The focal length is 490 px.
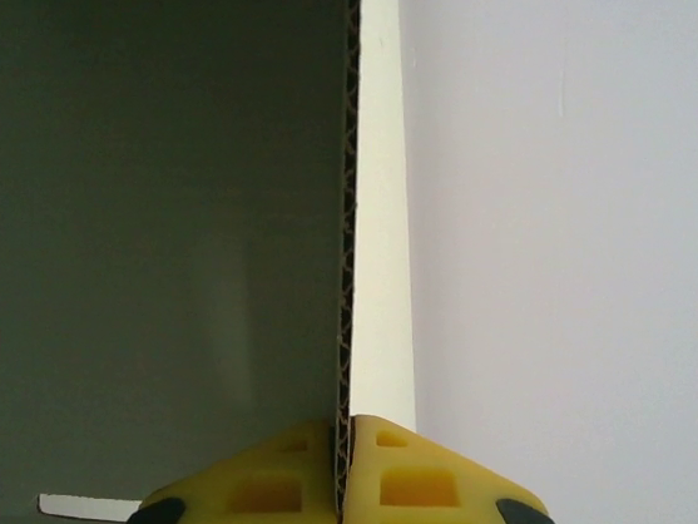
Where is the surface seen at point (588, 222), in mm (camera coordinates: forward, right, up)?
(389, 188, 31)

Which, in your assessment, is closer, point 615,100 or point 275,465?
point 275,465

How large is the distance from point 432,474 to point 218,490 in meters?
0.030

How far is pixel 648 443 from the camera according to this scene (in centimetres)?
41.9

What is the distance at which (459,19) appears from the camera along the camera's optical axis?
1.250 ft

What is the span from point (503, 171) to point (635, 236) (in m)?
0.112

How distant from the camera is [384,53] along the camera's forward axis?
0.368 meters

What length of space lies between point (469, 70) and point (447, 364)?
261 mm

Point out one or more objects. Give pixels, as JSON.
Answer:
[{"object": "paper box", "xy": [144, 233]}]

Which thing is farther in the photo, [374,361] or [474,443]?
[474,443]

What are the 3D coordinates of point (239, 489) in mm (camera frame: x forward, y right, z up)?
(68, -15, -32)

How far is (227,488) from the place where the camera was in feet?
0.219

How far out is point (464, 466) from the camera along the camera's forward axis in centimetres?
7.2

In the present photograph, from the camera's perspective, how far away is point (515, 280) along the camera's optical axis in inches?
16.62

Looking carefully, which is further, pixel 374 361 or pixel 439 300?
pixel 439 300

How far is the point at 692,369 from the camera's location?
0.392 m

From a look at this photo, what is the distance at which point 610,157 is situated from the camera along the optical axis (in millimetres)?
371

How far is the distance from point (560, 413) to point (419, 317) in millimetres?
149
